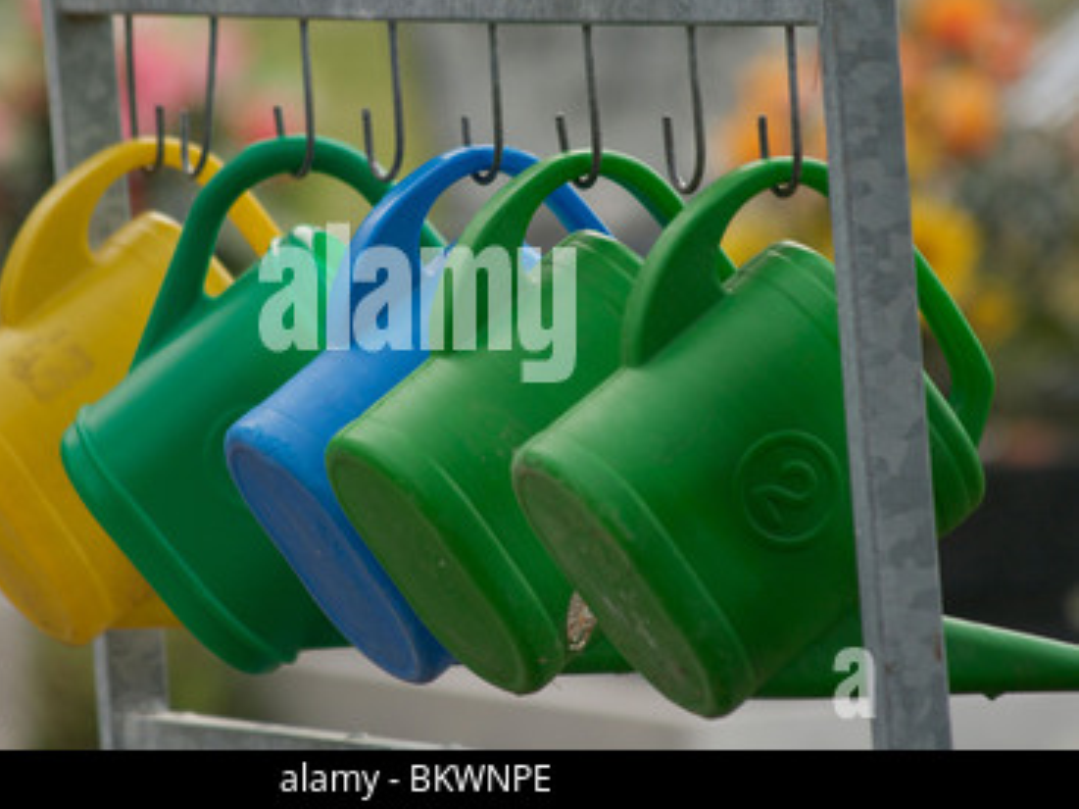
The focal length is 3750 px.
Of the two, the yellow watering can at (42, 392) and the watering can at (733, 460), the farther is the yellow watering can.
